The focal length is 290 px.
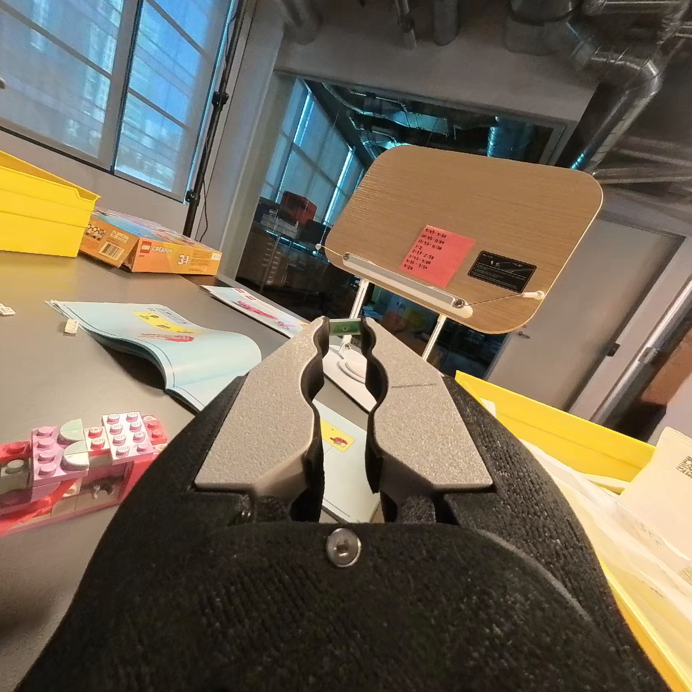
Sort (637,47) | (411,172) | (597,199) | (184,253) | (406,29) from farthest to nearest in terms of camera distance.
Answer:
(406,29) > (637,47) > (184,253) > (411,172) > (597,199)

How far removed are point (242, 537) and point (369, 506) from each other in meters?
0.190

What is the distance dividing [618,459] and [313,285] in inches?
183.48

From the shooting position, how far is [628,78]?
75.44 inches

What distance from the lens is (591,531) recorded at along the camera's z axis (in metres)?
0.140

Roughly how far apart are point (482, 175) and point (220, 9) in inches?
159.67

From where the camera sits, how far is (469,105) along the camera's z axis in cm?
242.7

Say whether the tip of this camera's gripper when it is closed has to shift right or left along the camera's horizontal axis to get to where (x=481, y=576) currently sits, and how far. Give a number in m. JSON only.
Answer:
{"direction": "right", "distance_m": 0.022}

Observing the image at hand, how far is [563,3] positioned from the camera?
1.831 metres

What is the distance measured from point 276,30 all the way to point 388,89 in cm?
133.6

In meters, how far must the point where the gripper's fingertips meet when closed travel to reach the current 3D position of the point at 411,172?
0.425

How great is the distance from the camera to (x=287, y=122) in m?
3.924

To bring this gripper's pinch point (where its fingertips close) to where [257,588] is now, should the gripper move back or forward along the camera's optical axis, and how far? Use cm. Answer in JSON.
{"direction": "back", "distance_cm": 10.8}

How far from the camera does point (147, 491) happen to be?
63mm

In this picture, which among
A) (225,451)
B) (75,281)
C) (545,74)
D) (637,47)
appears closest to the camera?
(225,451)

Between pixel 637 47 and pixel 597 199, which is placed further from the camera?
pixel 637 47

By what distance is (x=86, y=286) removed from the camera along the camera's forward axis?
1.218 ft

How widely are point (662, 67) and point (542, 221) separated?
2776 mm

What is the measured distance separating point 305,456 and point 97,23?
370.0 cm

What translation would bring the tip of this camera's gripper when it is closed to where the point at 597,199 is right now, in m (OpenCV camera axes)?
(0.301, -0.161, 0.193)

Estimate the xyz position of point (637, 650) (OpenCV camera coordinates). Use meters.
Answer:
(0.042, 0.044, 0.042)

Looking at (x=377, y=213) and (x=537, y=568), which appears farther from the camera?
(x=377, y=213)

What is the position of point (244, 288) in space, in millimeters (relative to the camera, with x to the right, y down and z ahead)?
(-254, -143, 724)

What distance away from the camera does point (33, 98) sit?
80.96 inches

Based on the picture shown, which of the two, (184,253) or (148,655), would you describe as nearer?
(148,655)

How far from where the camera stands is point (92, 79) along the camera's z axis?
7.424 ft

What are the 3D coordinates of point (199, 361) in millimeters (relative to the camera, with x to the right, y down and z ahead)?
(-141, 15, 280)
